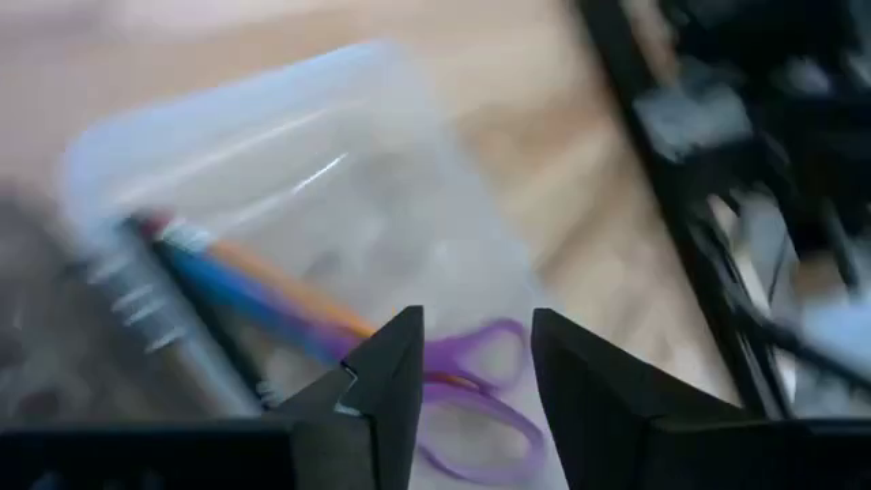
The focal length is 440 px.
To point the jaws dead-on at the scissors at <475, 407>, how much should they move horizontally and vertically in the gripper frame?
Right by 0.008 m, down by 0.096 m.

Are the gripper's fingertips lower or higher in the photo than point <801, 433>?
Higher.

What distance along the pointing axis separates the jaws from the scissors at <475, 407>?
0.086 m.

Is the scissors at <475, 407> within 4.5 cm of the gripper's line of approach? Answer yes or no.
No.

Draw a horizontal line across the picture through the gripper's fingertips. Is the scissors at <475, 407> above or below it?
Below.

